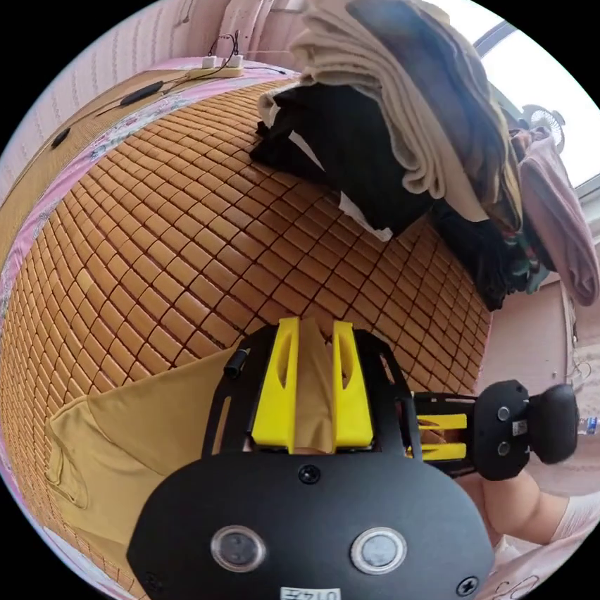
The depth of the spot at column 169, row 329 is 192 millimeters.
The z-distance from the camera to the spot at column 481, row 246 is 281 millimeters.
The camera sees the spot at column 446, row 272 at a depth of 305 millimeters.
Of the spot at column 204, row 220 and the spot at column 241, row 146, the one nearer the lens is the spot at column 204, row 220.
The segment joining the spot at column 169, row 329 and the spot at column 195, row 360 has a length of 45 millimeters.
